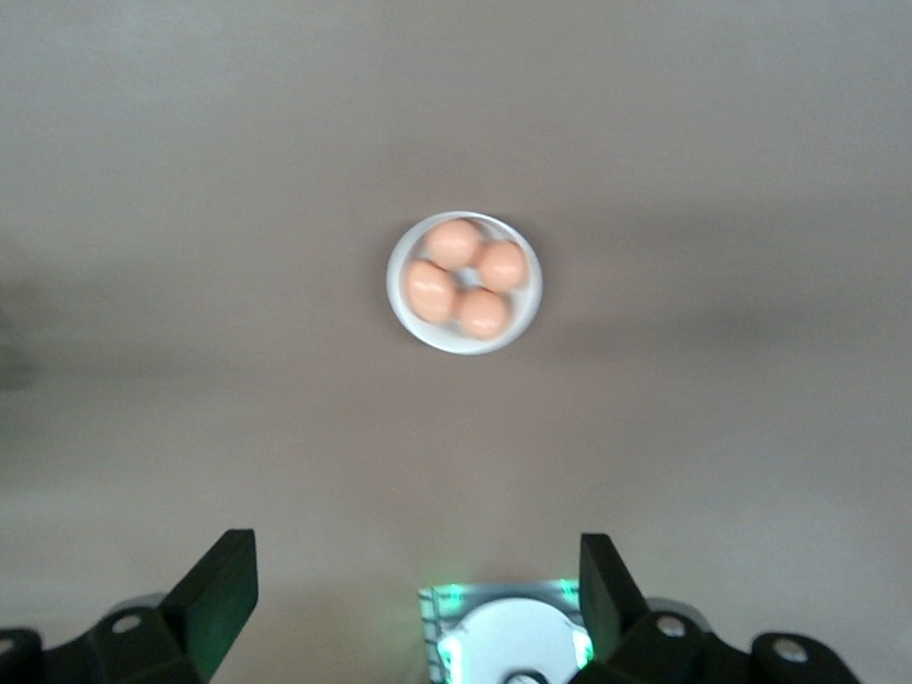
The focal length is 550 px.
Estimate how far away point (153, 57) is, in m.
0.421
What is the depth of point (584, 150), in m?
0.452
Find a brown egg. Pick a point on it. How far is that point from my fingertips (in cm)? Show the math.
Where the fingertips would meet: at (423, 545), depth: about 16.4 cm
Brown egg: at (429, 284), depth: about 45.7 cm
Forward = object depth - fingertip depth = 45.7 - 16.4 = 29.3 cm
Right of the fingertips: about -1.4 cm
Down from the fingertips: about -10.9 cm
Total distance = sqrt(forward^2 + right^2 + down^2) = sqrt(29.3^2 + (-1.4)^2 + (-10.9)^2) = 31.3 cm
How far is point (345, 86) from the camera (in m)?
0.431
